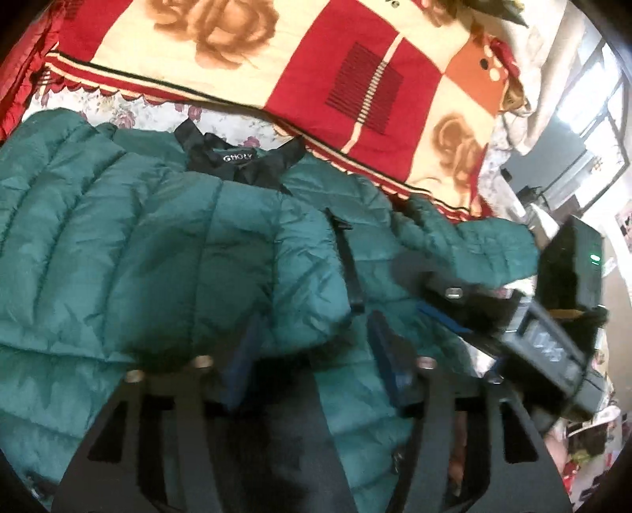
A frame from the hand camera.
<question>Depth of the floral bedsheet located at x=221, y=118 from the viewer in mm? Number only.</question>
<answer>262</answer>
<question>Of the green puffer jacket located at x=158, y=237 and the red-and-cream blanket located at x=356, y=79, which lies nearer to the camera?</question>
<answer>green puffer jacket</answer>
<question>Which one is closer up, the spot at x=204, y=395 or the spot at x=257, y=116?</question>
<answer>spot at x=204, y=395</answer>
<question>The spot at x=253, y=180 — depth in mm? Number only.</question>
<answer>241</answer>
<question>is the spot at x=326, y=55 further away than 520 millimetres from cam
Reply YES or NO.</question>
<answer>NO</answer>
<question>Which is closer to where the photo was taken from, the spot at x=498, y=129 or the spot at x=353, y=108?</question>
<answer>spot at x=353, y=108</answer>
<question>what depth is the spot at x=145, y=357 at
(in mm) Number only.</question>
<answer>97</answer>
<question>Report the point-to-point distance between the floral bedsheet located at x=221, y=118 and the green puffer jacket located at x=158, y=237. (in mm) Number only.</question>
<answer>217</answer>
